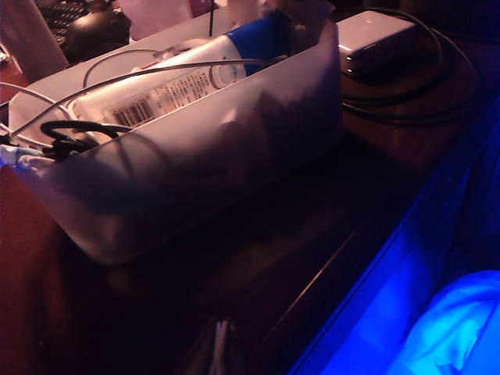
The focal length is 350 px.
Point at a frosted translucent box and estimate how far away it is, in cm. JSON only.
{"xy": [234, 149], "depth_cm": 23.1}
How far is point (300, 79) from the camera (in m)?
0.23
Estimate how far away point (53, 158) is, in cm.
18.9
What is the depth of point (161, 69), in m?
0.23
